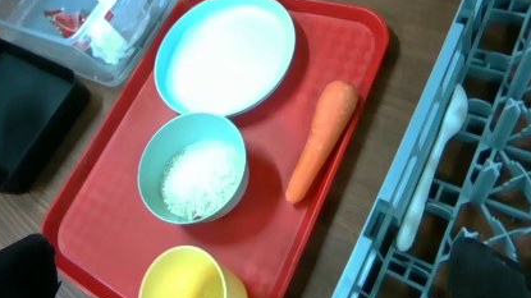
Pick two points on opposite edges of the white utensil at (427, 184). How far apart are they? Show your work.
True size ≈ 14.9 cm
Edges: (401, 251), (464, 92)
Size in the image = √((464 - 401)² + (251 - 92)²) = 171 px
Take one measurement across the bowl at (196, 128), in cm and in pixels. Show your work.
True size ≈ 11.7 cm
Edges: (138, 168), (247, 168)
Size in the image = 247 - 138 = 109 px
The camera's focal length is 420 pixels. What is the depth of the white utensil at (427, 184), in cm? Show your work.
Depth = focal length · true size / size in the image = 420 · 14.9 / 171 = 36.6 cm
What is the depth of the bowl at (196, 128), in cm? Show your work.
Depth = focal length · true size / size in the image = 420 · 11.7 / 109 = 45.1 cm
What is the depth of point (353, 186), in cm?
40.0
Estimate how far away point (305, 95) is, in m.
0.463
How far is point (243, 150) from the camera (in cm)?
40.6
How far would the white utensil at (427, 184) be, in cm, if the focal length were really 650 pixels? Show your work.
Depth = focal length · true size / size in the image = 650 · 14.9 / 171 = 56.6 cm
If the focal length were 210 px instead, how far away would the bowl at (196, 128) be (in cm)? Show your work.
Depth = focal length · true size / size in the image = 210 · 11.7 / 109 = 22.5 cm
